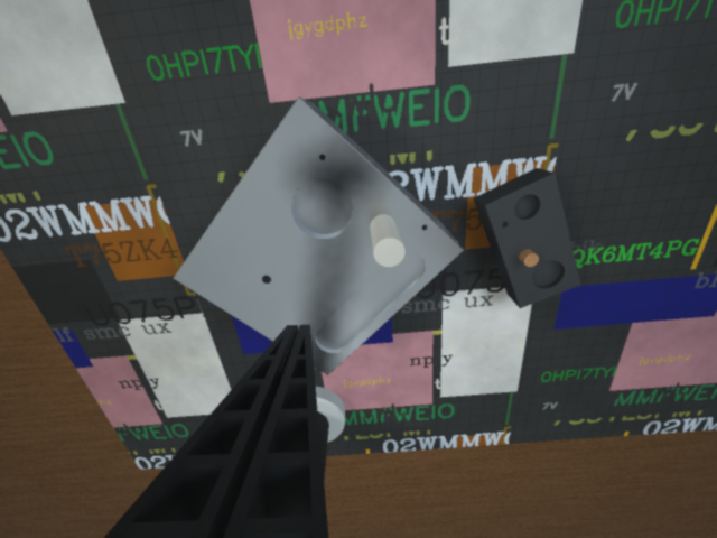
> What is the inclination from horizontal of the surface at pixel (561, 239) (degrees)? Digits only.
0
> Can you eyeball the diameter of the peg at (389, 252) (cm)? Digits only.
2
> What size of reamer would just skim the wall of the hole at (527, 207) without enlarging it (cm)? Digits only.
2
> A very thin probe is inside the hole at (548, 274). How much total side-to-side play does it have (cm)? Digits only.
3
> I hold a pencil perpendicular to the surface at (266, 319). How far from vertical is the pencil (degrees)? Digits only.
0
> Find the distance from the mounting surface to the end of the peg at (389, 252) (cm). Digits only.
5
